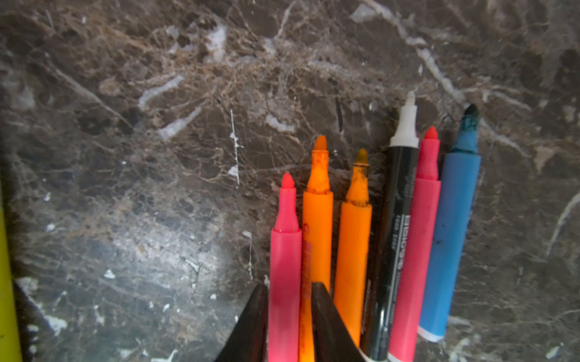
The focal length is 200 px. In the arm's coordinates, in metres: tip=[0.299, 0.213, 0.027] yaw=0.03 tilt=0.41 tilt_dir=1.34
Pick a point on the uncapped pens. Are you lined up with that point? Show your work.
Uncapped pens: pixel (392, 235)
Spot straight below the gripper: (290, 295)
Gap right in the image ~ 0.052 m
Gap up in the image ~ 0.024 m
Image right, in the arm's axes = (cos(yaw), sin(yaw)) = (cos(0.03), sin(0.03)) = (1.000, 0.030)
Image up, in the arm's axes = (-sin(yaw), cos(yaw)) = (-0.030, 1.000)
Move = gap right * image right + gap up * image up = 0.052 * (1.000, 0.030) + 0.024 * (-0.030, 1.000) = (0.051, 0.026) m
Goal = tip + move = (0.299, 0.213) + (0.051, 0.026) = (0.350, 0.239) m
Distance to move = sqrt(0.051**2 + 0.026**2) = 0.057 m
Lined up (within 0.02 m)? 0.057 >= 0.02, so no
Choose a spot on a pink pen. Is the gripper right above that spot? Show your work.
Pink pen: pixel (284, 250)
Spot straight below the gripper: (290, 295)
Gap right in the image ~ -0.003 m
Gap up in the image ~ 0.020 m
Image right, in the arm's axes = (cos(yaw), sin(yaw)) = (cos(0.03), sin(0.03)) = (1.000, 0.030)
Image up, in the arm's axes = (-sin(yaw), cos(yaw)) = (-0.030, 1.000)
Move = gap right * image right + gap up * image up = -0.003 * (1.000, 0.030) + 0.020 * (-0.030, 1.000) = (-0.004, 0.020) m
Goal = tip + move = (0.299, 0.213) + (-0.004, 0.020) = (0.295, 0.233) m
Distance to move = sqrt((-0.004)**2 + 0.020**2) = 0.02040 m
Lined up (within 0.02 m)? 0.02040 >= 0.02, so no
